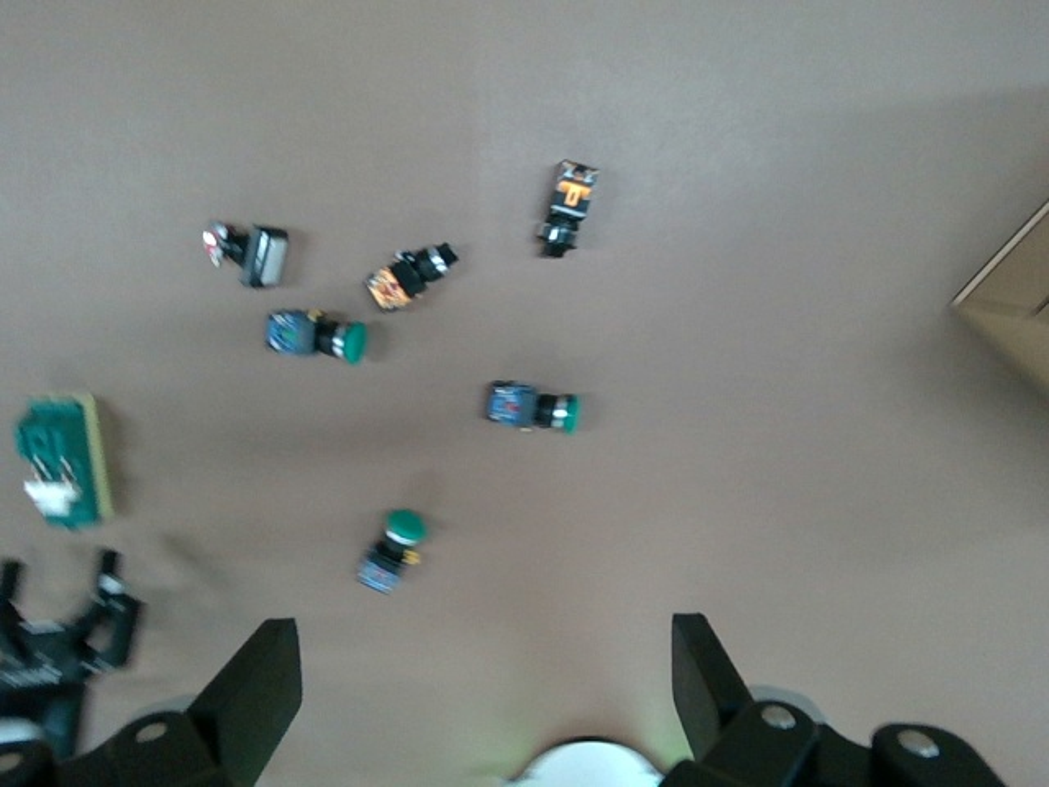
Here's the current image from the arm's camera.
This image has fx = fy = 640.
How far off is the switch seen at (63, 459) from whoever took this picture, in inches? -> Looks like 21.7 in.
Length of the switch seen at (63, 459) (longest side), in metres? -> 0.123 m or so.
